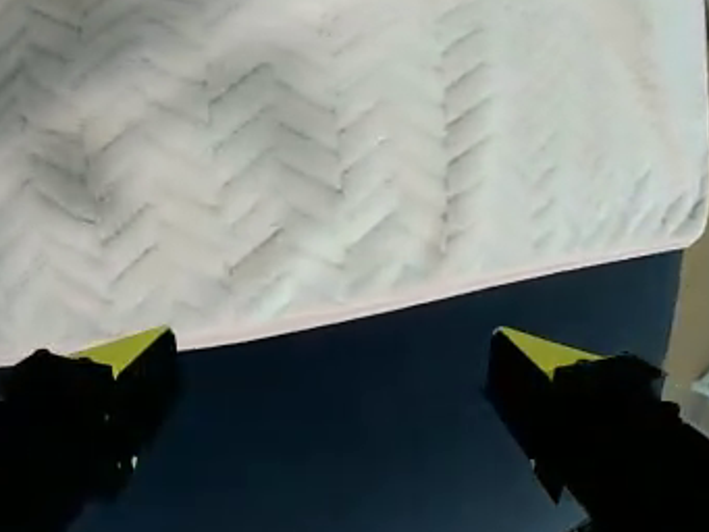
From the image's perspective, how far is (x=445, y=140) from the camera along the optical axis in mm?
188

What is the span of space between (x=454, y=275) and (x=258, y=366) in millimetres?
101

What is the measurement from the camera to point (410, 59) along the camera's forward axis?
0.566ft

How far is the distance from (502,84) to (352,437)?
0.641 feet

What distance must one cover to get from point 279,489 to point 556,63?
0.903 feet

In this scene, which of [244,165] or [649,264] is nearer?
[244,165]

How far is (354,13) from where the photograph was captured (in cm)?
15.9

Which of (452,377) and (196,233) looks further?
(452,377)

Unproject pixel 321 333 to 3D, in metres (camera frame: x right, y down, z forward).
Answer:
(-0.015, 0.031, 0.199)

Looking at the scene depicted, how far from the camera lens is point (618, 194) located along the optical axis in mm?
237

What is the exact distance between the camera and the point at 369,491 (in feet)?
0.789

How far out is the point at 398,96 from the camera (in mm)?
176

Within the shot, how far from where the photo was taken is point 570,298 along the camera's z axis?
24.7cm

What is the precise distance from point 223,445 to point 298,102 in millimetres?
167

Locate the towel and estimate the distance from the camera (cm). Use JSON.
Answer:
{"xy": [223, 50], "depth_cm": 14.8}

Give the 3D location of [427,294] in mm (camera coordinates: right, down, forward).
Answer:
(34, 14, 207)

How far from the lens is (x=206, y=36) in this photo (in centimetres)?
14.4

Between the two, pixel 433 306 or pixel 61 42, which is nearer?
pixel 61 42

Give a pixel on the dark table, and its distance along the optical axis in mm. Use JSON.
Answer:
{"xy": [352, 506], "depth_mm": 240}
